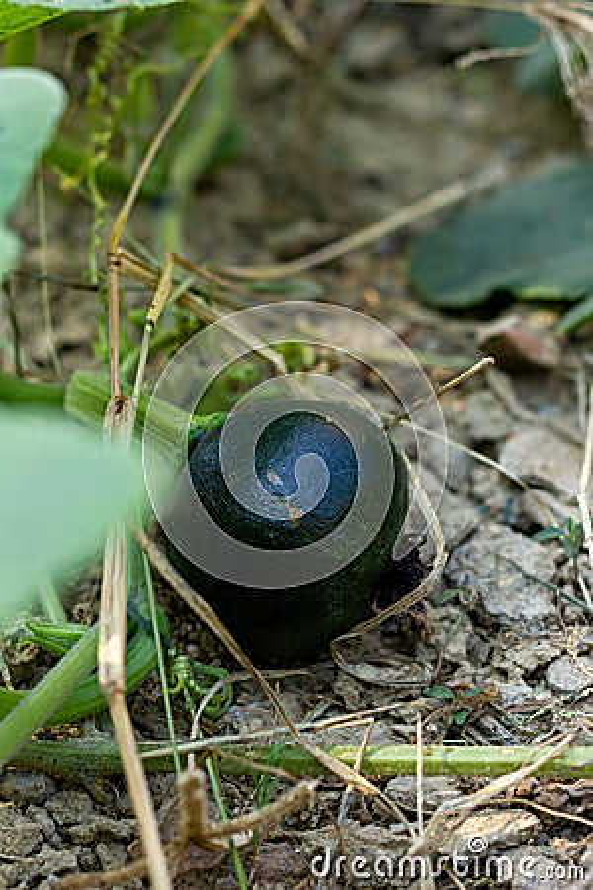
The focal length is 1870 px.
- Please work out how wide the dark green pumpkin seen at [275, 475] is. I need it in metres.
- 0.108 m
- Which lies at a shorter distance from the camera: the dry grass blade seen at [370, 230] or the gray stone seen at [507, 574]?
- the gray stone
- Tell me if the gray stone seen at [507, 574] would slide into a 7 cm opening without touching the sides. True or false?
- true
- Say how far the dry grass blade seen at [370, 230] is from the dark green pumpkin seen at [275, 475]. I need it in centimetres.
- 39.4 cm
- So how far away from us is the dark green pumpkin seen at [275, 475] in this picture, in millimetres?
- 780 mm
